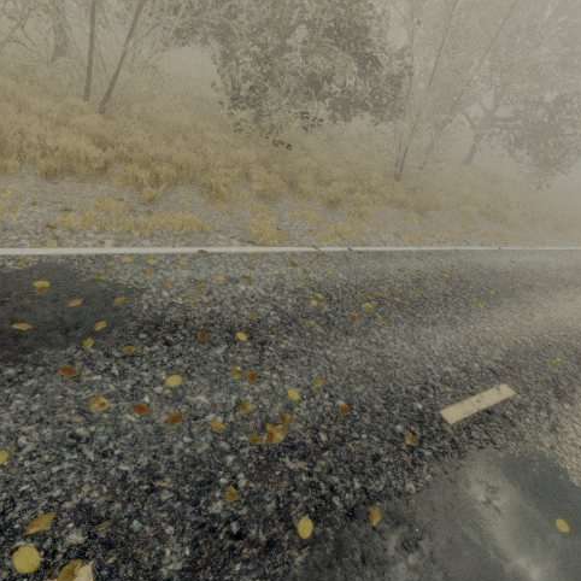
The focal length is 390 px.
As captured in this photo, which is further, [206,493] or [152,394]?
[152,394]

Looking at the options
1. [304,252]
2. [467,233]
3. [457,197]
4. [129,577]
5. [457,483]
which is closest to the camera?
[129,577]

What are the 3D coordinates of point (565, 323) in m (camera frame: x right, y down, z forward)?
(5.44, 0.63, 7.70)

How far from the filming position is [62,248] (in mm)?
4733

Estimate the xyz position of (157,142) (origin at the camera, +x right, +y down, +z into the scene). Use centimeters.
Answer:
(-291, -325, 823)

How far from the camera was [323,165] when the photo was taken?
38.4 ft

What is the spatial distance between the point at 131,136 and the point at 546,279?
35.5ft

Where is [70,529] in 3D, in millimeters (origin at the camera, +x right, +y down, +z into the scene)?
(-1339, 1446, 2430)

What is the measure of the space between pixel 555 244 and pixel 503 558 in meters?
14.4

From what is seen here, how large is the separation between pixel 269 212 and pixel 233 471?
5.97m

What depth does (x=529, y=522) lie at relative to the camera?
142 inches

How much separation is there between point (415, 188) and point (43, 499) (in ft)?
47.1

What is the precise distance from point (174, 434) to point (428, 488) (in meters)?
2.26

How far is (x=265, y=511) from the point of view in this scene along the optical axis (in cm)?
290

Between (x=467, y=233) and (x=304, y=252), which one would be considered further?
(x=467, y=233)

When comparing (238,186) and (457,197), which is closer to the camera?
(238,186)

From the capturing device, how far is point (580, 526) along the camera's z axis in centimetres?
377

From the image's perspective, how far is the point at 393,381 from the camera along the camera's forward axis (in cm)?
455

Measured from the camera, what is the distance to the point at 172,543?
2550 millimetres

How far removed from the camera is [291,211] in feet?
27.8

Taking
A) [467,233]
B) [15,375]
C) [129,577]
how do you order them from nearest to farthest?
[129,577]
[15,375]
[467,233]

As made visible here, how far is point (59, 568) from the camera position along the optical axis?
7.45 ft

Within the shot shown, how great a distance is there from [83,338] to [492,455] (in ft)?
14.0
